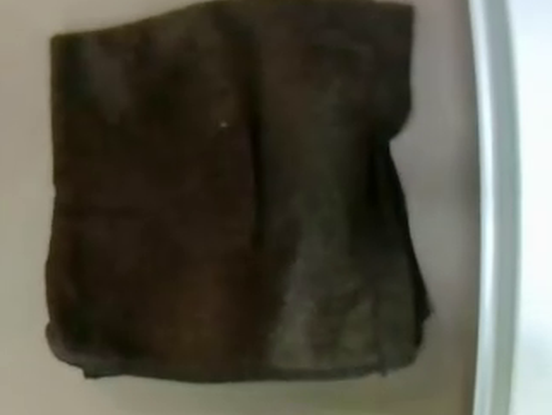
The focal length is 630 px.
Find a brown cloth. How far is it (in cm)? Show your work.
Position in the image: (234, 237)
Opposite edges: (227, 0), (239, 379)
Size in the image = sqrt((239 - 227)**2 + (379 - 0)**2) = 379 px
True size ~ 16.2 cm
Distance = focal length * true size / size in the image = 630 * 16.2 / 379 = 26.9 cm
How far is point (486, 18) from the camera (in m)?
0.20
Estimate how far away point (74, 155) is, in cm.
28.4
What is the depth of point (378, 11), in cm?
23.1
